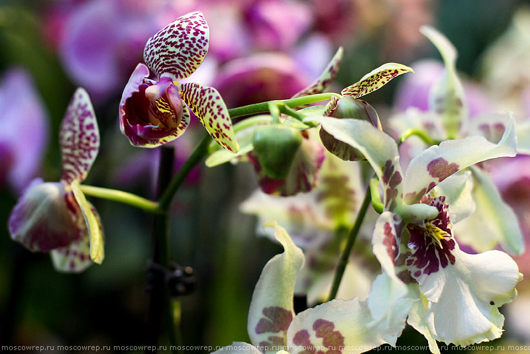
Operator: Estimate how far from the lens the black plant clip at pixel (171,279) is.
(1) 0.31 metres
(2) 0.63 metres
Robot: 1
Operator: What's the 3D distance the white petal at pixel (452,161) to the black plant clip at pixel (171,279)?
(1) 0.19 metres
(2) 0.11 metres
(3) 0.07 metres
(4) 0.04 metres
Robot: 2
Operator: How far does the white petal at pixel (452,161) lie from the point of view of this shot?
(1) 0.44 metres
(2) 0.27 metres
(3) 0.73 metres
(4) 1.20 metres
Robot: 2
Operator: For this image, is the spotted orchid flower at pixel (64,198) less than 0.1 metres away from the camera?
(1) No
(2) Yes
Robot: 1
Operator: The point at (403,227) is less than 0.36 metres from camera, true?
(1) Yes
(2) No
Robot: 1
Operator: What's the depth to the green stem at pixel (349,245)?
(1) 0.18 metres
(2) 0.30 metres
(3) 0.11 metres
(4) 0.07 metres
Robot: 2
